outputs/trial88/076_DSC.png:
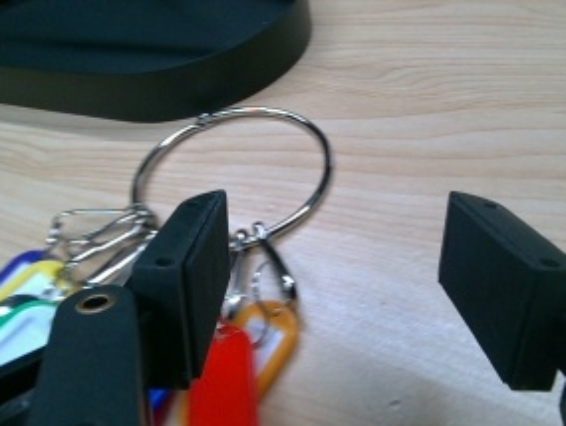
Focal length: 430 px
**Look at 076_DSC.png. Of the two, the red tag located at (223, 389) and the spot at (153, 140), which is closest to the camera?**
red tag located at (223, 389)

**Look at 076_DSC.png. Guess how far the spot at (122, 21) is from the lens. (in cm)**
31.1

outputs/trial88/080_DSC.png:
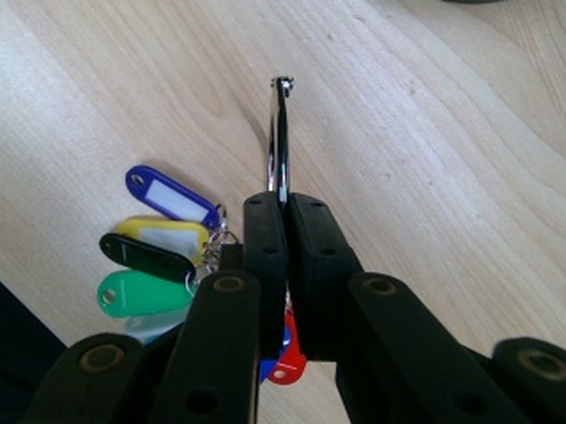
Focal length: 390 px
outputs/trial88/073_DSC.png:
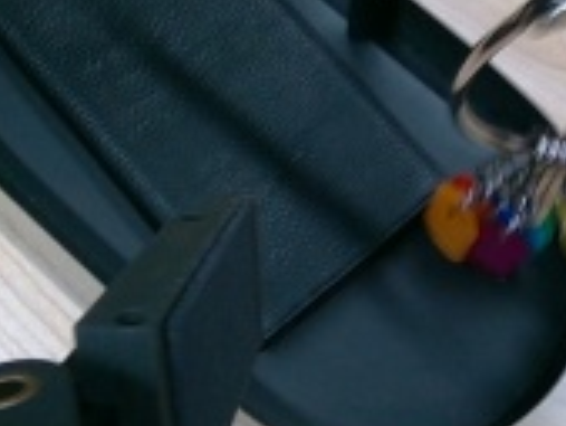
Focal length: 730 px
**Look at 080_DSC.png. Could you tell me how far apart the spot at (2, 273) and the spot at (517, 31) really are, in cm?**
27.5

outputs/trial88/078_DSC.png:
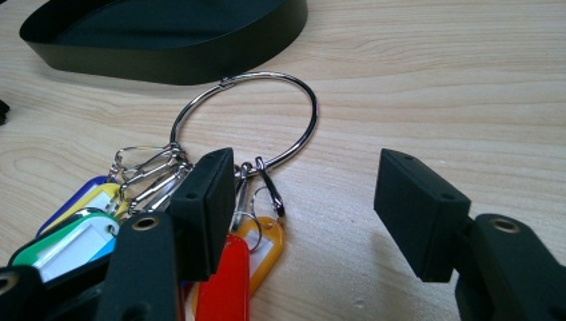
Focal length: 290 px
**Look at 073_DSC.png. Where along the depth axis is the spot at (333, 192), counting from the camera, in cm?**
26.9

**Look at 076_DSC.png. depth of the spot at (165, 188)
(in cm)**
19.5

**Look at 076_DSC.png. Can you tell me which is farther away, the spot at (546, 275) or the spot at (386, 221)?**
spot at (386, 221)

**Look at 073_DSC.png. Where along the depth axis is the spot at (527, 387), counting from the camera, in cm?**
26.2

